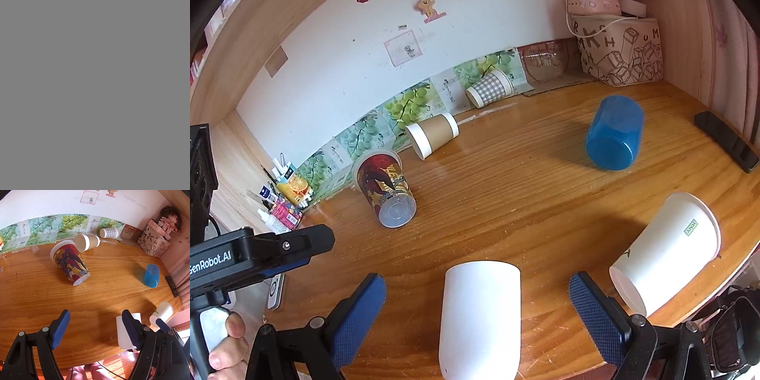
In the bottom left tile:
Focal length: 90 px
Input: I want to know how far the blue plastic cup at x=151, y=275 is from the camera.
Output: 0.304 m.
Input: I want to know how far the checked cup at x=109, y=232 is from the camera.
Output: 0.389 m.
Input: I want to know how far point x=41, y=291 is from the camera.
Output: 0.220 m.
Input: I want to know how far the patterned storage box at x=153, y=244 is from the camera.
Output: 0.420 m.
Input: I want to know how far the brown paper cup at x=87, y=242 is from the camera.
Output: 0.290 m.
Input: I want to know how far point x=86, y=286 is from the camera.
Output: 0.265 m.
